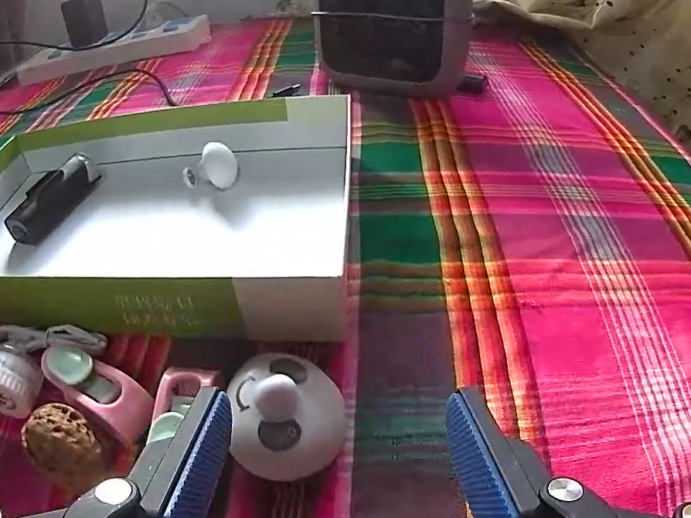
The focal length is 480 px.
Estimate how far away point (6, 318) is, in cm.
18.7
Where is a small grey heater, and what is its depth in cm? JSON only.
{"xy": [391, 18], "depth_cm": 29.2}
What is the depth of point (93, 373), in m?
0.155
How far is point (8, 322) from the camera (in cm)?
18.9
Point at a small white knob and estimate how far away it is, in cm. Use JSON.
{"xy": [275, 399], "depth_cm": 13.8}
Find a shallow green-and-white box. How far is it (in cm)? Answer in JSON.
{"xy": [159, 256], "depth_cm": 22.2}
